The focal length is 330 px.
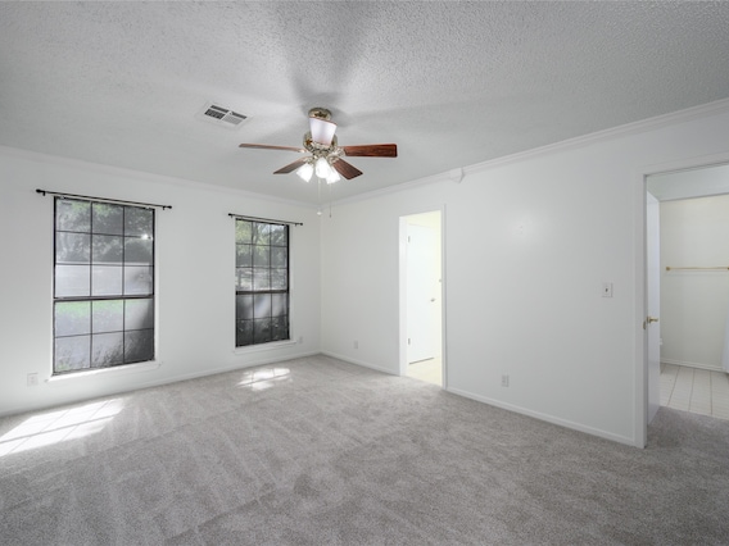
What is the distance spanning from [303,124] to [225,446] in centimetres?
259

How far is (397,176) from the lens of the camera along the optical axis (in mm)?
4029

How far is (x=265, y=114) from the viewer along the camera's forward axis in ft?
7.96

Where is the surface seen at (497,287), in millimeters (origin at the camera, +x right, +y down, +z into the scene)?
(1380, 154, 3506)

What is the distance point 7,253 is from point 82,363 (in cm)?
133

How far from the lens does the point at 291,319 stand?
17.5ft

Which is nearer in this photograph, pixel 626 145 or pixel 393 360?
pixel 626 145

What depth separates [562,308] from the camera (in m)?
3.08

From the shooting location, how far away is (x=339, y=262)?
5.38 m

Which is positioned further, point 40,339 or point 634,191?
point 40,339

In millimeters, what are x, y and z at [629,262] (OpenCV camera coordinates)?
(2133, -88, 2732)

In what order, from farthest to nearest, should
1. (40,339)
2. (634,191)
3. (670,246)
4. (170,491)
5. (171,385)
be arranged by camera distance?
(670,246), (171,385), (40,339), (634,191), (170,491)

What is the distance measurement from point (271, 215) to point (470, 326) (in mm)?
3259

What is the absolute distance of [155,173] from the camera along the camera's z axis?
3903 mm

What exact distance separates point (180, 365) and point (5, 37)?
350 centimetres

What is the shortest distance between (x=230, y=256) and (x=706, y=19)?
471cm

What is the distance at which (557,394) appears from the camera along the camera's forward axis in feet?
10.1

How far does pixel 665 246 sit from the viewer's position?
200 inches

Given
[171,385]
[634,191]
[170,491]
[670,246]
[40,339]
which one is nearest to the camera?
[170,491]

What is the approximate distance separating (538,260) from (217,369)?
13.5 feet

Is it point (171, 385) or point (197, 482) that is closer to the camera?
point (197, 482)

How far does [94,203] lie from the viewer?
364 centimetres

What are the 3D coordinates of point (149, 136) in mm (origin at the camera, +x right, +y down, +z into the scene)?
(-1863, -1182, 2845)
